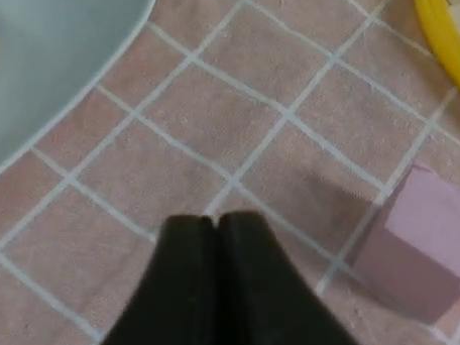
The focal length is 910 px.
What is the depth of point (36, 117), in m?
0.338
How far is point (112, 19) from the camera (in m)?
0.366
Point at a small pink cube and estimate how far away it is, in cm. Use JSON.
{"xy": [431, 237], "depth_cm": 30.9}
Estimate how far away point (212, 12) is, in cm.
40.2
